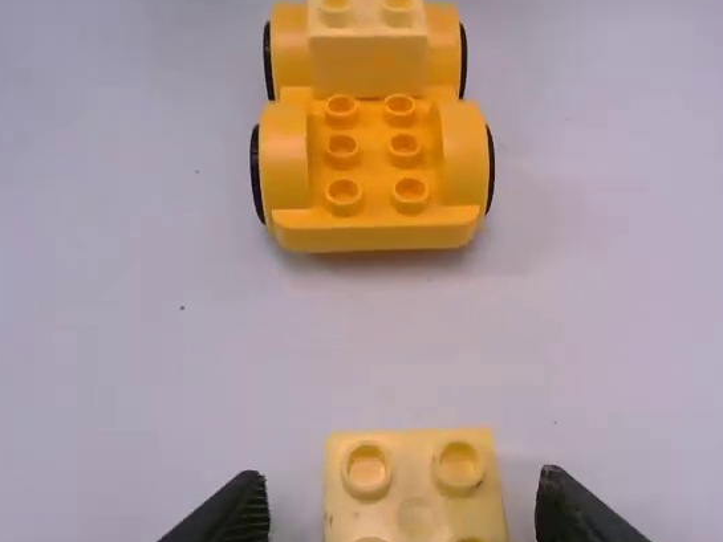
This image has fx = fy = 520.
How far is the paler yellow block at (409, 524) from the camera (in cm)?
9.1
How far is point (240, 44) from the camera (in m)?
0.196
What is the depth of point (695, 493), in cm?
11.4
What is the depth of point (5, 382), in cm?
12.0
